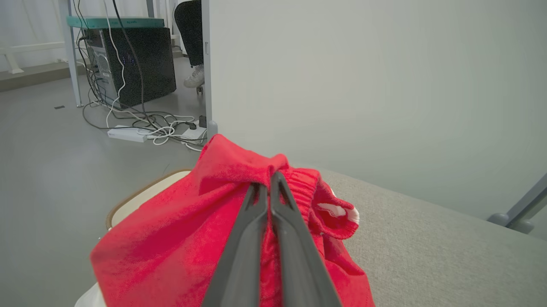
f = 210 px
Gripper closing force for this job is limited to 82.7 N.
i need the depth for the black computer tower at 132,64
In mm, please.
about 1183 millimetres

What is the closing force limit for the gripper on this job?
82.7 N

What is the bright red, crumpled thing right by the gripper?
It is a piece of red fabric, bunched up at the gripper's tips.

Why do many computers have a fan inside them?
The fan moves air through the computer to carry heat away from its parts.

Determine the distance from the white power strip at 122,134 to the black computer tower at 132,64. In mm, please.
about 413 millimetres

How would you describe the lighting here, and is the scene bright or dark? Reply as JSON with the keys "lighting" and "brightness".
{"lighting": "soft and even", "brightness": "bright"}

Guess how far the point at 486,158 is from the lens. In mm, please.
about 521 millimetres

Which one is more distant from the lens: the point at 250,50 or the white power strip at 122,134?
the white power strip at 122,134

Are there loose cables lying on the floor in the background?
Yes, a tangle of them.

